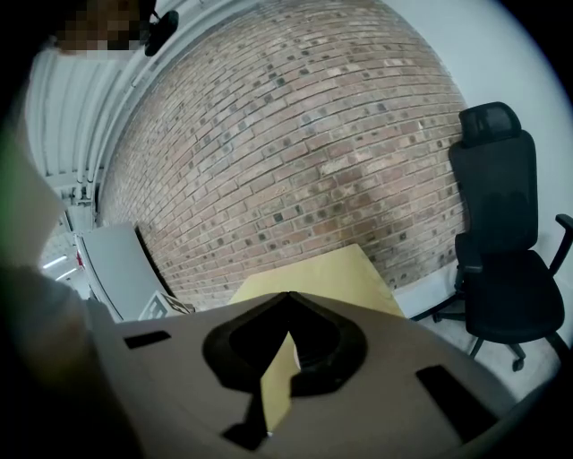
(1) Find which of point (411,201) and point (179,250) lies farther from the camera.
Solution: point (179,250)
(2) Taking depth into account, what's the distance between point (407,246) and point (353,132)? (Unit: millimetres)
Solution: 604
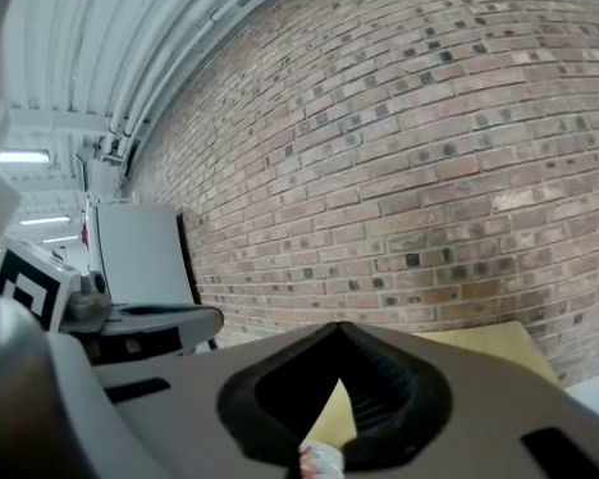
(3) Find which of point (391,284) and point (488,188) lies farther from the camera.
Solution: point (391,284)
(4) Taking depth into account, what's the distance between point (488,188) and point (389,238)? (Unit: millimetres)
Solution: 320
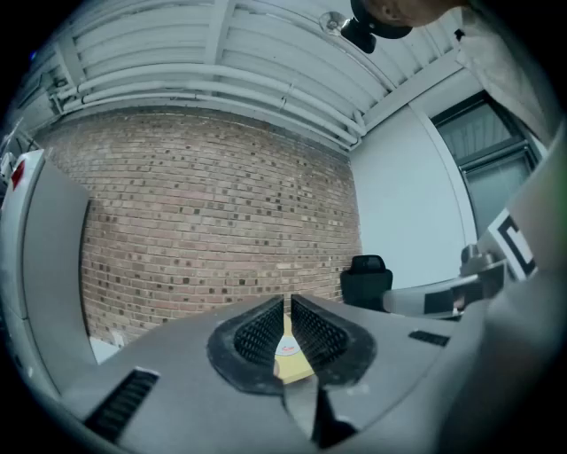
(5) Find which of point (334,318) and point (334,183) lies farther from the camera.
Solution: point (334,183)
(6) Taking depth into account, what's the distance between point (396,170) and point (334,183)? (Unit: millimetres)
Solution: 725
